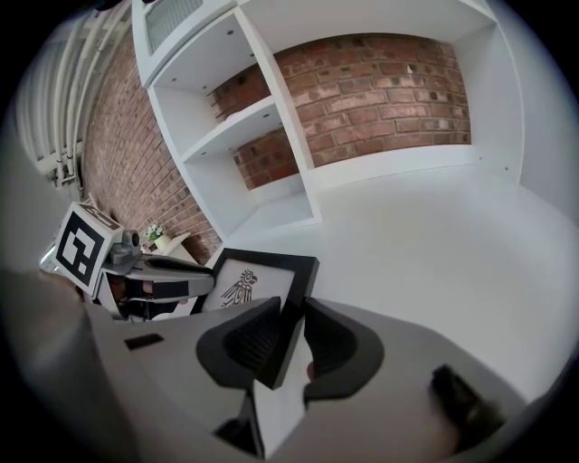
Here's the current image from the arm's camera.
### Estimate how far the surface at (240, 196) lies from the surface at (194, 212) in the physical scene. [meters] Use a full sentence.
A string stretched from the surface at (194, 212) to the surface at (240, 196) would measure 0.505 meters.

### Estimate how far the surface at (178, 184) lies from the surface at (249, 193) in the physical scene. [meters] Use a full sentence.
A string stretched from the surface at (249, 193) to the surface at (178, 184) would measure 0.525 meters.

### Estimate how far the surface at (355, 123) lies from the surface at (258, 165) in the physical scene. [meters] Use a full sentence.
A string stretched from the surface at (258, 165) to the surface at (355, 123) would measure 0.417 meters.

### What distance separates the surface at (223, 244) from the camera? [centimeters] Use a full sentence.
The depth of the surface at (223, 244) is 36.6 centimeters.

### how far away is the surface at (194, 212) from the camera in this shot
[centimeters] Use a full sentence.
The surface at (194, 212) has a depth from the camera of 74.2 centimeters.

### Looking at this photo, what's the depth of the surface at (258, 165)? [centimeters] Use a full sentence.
The surface at (258, 165) lies at roughly 54.1 centimeters from the camera.

